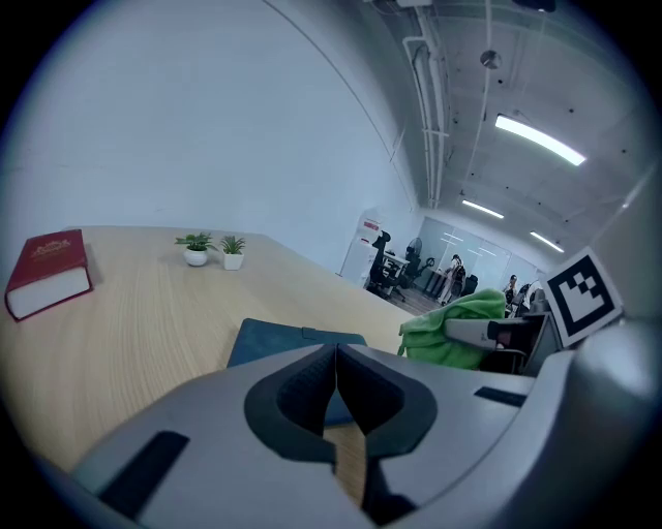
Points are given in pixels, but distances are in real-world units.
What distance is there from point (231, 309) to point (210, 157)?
2.573 ft

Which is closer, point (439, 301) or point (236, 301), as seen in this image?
point (236, 301)

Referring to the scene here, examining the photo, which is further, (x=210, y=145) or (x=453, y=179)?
(x=453, y=179)

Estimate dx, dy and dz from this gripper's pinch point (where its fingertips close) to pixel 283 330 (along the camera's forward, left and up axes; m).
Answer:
(0.120, 0.086, -0.049)

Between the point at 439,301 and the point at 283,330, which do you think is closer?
the point at 283,330

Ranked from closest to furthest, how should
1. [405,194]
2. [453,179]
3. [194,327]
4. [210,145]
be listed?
[194,327] → [210,145] → [405,194] → [453,179]

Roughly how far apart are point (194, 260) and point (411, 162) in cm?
350.7

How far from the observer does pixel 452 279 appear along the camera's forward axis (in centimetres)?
378.6

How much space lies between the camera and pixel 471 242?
386.2cm

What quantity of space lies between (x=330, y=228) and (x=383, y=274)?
51.36 inches

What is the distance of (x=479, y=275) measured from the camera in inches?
148.06

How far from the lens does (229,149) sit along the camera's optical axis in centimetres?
59.7

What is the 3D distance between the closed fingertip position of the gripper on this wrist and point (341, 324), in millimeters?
236

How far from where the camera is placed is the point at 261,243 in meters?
0.731

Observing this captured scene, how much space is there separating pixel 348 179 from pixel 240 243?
1358 mm

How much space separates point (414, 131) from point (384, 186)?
1.482 metres

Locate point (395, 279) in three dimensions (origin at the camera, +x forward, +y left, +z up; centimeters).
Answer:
(248.4, -103.2, -23.8)

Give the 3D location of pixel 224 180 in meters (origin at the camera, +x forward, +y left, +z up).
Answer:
(0.658, 0.561, 0.442)

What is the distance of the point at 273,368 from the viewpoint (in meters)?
0.069

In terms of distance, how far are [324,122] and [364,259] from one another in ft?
4.879

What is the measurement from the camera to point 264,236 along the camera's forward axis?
35.77 inches

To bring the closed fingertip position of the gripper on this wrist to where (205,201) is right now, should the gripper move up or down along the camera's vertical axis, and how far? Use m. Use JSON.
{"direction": "up", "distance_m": 0.372}

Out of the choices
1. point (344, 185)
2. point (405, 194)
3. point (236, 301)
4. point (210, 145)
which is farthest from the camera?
point (405, 194)

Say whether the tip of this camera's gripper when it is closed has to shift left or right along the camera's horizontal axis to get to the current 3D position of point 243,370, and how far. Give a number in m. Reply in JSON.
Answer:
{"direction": "left", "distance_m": 0.053}

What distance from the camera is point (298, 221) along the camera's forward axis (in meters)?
1.181

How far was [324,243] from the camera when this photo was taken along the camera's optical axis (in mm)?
1550

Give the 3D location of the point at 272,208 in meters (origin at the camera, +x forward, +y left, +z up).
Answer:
(0.959, 0.400, 0.377)
